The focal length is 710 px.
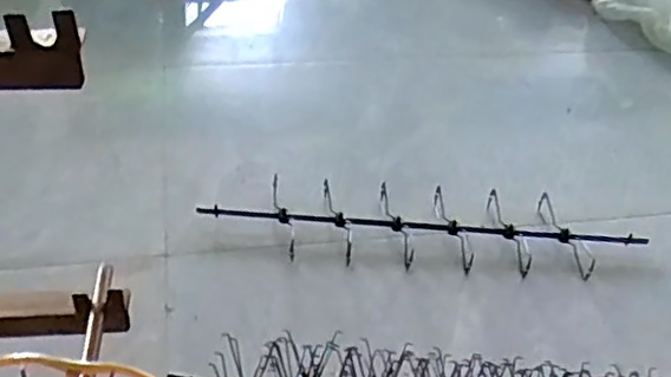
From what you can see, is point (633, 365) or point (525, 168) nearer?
point (633, 365)

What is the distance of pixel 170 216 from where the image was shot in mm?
1107

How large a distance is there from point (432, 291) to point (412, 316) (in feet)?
0.184

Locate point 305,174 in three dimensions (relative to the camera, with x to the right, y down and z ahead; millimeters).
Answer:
(-49, -23, 1141)

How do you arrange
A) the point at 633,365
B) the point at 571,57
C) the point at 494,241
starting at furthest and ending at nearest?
the point at 571,57, the point at 494,241, the point at 633,365

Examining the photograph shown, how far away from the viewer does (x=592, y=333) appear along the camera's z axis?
0.982 metres

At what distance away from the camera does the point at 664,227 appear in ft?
3.768

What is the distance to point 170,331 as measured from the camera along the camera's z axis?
0.954 metres

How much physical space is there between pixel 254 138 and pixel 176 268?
0.299 m

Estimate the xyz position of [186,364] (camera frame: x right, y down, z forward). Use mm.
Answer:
(-193, 226, 922)

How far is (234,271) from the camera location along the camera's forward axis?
1007mm

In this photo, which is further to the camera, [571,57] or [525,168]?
[571,57]

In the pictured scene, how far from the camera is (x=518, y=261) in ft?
3.483

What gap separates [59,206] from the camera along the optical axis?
109.6 cm

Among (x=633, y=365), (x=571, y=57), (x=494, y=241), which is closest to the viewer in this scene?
(x=633, y=365)

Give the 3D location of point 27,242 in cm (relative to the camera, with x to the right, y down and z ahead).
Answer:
(-46.2, 8.1, 106.9)

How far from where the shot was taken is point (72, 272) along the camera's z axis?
3.391 ft

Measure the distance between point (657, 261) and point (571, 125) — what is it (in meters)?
0.352

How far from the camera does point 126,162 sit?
3.942ft

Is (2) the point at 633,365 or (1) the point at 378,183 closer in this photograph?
(2) the point at 633,365

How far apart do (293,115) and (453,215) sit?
15.07 inches

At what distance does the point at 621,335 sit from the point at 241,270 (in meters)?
0.532

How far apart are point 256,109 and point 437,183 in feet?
1.315
